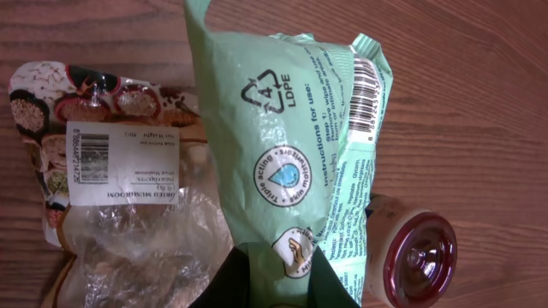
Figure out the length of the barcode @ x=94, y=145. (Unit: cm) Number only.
2.4
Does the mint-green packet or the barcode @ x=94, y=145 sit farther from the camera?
barcode
